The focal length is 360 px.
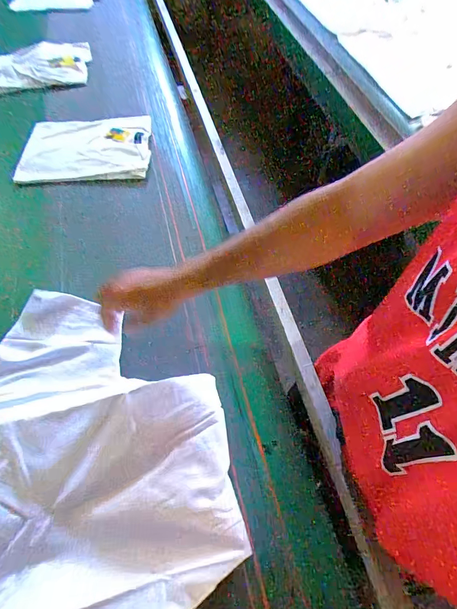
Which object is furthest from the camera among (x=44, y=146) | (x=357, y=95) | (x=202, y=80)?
(x=357, y=95)

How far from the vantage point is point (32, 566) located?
43.1 cm

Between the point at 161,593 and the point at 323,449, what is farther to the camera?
the point at 323,449

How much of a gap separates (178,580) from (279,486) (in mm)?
175

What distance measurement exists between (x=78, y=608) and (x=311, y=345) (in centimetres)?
46.6

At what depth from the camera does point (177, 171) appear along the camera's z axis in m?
0.88

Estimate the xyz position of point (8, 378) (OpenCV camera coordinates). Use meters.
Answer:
(-0.342, 0.115, 0.559)

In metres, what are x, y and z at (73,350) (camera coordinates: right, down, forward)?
(-0.257, 0.076, 0.595)

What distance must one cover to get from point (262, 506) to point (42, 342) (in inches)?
17.02

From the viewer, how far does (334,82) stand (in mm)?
1099

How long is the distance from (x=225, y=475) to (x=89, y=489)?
0.583ft

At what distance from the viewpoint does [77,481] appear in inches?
18.48

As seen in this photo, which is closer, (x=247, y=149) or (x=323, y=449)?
(x=323, y=449)

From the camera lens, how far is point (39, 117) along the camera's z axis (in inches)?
42.08

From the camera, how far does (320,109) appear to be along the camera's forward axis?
45.05 inches

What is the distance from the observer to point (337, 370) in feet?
1.95

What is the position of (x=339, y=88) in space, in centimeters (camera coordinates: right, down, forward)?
(34.3, -67.1, 111.4)

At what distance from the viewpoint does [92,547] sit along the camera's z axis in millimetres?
436

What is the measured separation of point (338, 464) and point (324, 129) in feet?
3.54

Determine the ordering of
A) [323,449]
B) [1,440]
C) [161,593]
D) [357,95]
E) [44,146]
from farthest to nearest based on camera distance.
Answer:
[357,95] > [44,146] > [323,449] > [1,440] > [161,593]

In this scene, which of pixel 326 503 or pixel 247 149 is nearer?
pixel 326 503

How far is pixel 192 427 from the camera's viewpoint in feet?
1.66

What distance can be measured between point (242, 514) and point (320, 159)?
3.928ft
